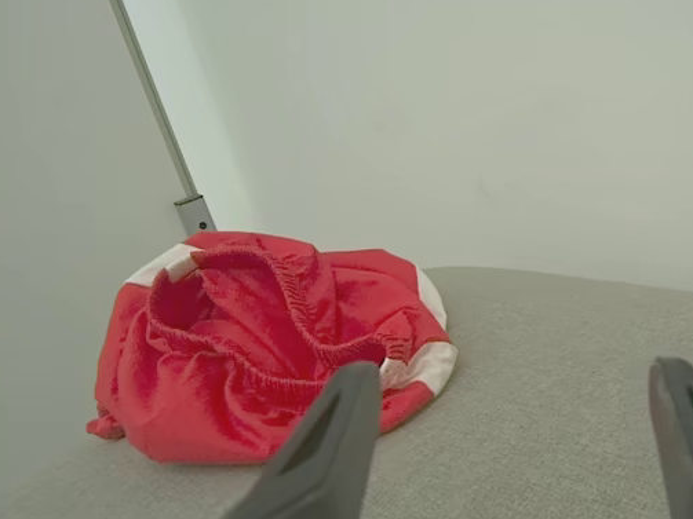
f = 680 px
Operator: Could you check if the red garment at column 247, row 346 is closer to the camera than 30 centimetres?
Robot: no
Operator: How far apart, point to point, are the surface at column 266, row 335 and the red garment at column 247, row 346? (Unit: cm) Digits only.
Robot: 1.3
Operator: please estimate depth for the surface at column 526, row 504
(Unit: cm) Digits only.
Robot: 25.8
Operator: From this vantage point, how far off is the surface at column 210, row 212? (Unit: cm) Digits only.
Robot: 116.0
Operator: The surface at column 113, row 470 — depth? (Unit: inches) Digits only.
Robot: 17.1
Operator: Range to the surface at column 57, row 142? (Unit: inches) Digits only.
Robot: 41.0
